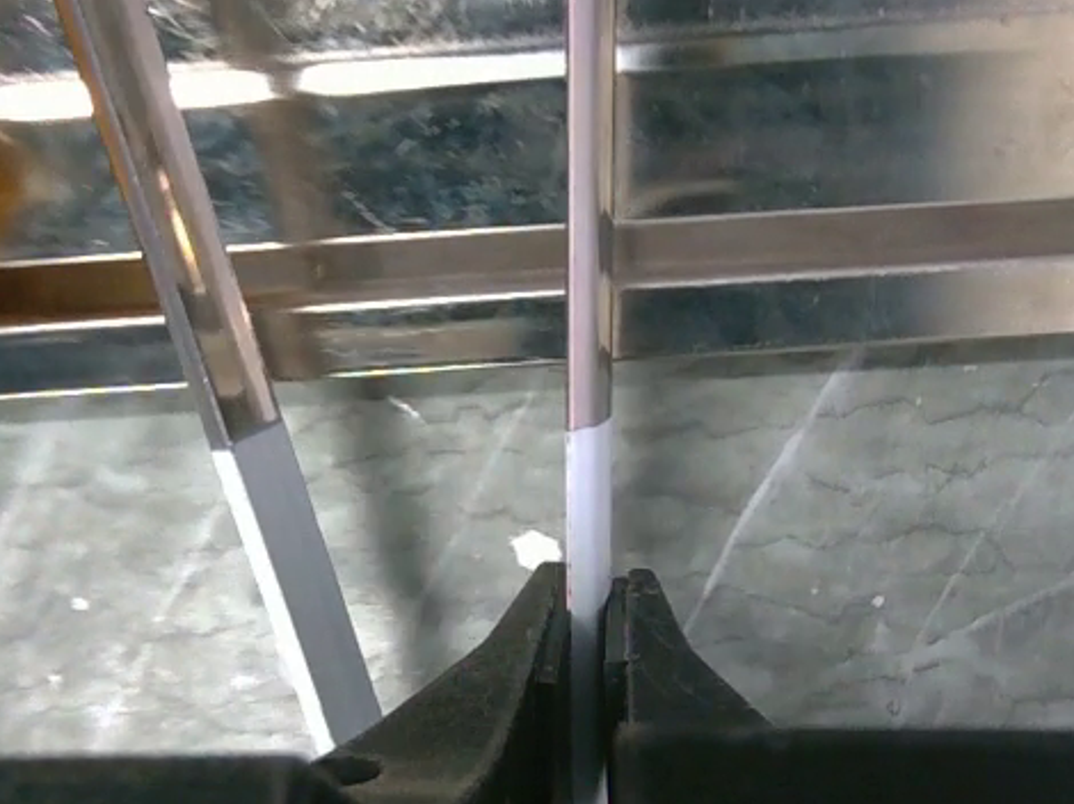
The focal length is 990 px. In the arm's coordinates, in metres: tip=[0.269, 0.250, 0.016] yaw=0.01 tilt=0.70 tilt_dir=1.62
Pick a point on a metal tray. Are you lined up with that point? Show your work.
Metal tray: pixel (1036, 131)
Spot straight below the gripper: (601, 594)
Error right in the picture ~ 0.064 m
Error up in the picture ~ 0.068 m
Picture right, in the arm's axes = (cos(yaw), sin(yaw)) = (cos(0.01), sin(0.01)) = (1.000, 0.010)
Picture up, in the arm's axes = (-sin(yaw), cos(yaw)) = (-0.010, 1.000)
Move = error right * picture right + error up * picture up = 0.064 * (1.000, 0.010) + 0.068 * (-0.010, 1.000) = (0.063, 0.069) m
New position = tip + move = (0.269, 0.250) + (0.063, 0.069) = (0.332, 0.319) m
Distance to move = sqrt(0.063**2 + 0.069**2) = 0.093 m
Lined up (within 0.02 m)? 0.093 >= 0.02, so no
